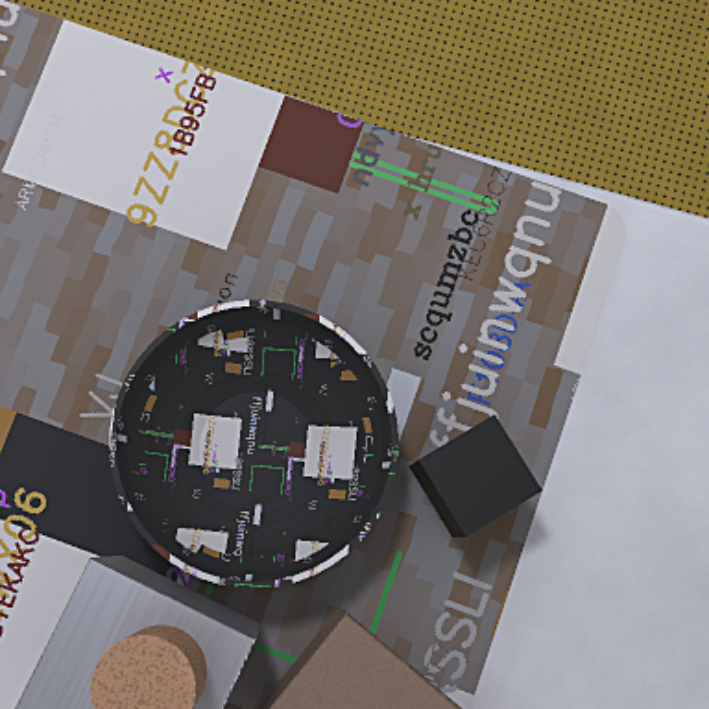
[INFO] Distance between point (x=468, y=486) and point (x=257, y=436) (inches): 3.9
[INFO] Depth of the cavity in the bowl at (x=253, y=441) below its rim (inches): 1.3
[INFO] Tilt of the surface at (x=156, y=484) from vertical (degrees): 50
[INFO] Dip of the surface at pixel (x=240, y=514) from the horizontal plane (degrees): 26
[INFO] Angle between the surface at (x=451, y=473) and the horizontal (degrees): 0
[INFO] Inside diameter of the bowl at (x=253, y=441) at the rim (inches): 4.6
